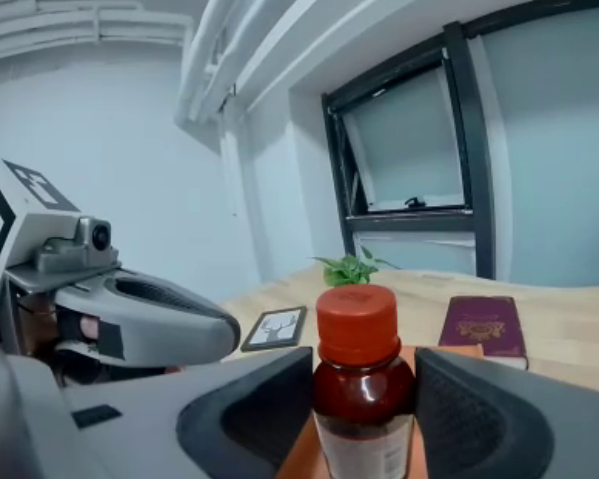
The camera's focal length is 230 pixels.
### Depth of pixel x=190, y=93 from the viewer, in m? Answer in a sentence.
From the viewpoint of this photo, pixel x=190, y=93 is 1.530 metres away.

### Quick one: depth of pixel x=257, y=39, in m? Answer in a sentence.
Looking through the camera, pixel x=257, y=39 is about 1.036 metres away.

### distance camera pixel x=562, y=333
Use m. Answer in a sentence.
The distance between the lens and pixel x=562, y=333 is 0.261 metres.

